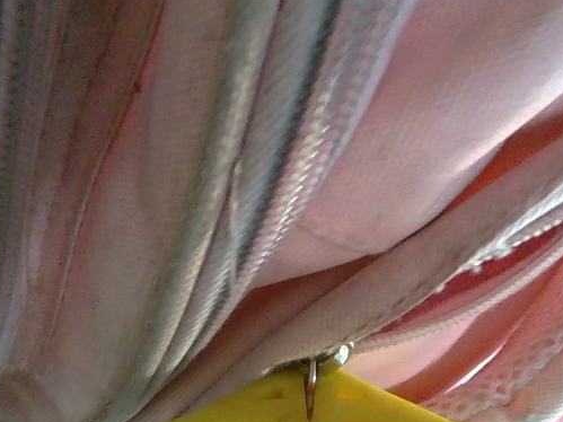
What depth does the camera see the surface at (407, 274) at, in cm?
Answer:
7.9 centimeters.
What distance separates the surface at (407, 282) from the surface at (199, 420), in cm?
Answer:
4.2 centimeters.
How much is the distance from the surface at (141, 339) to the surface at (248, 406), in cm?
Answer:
2.2 centimeters.
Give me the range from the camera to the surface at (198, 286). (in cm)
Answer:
7.4 centimeters.
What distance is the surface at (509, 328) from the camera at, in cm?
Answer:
10.7 centimeters.
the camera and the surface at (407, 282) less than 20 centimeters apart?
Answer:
Yes.
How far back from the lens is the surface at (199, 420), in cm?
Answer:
6.9 centimeters.
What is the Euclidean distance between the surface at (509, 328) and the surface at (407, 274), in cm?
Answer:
4.7 centimeters.
